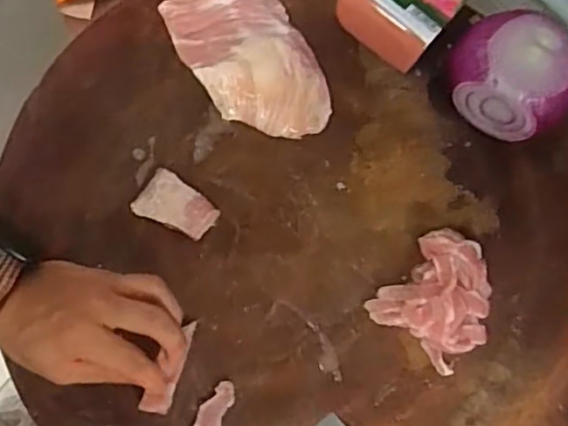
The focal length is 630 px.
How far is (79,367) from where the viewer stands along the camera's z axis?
41.7 centimetres

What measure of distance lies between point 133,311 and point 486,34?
0.33 meters

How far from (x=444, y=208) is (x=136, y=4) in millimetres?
315

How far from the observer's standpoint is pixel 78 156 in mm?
492

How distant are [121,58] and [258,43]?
0.11 metres

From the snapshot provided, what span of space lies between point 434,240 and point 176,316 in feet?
0.67

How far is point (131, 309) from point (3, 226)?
11.0cm

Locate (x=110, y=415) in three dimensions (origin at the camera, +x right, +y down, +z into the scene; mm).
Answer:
(-122, 143, 437)

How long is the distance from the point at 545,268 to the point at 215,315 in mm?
263

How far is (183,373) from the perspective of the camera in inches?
17.75

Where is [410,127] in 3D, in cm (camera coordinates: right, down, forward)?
(10.4, -7.1, 52.1)

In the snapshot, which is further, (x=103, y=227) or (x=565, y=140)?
(x=565, y=140)

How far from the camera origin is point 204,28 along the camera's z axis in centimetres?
51.8

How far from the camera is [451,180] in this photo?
0.51 m

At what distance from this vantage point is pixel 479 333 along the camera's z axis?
466 millimetres

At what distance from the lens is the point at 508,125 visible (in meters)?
0.50

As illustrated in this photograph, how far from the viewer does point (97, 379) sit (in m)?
0.42

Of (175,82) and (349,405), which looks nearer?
(349,405)

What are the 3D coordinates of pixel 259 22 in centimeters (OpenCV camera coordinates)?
(-2.0, -16.0, 52.4)

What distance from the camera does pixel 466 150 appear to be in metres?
0.52
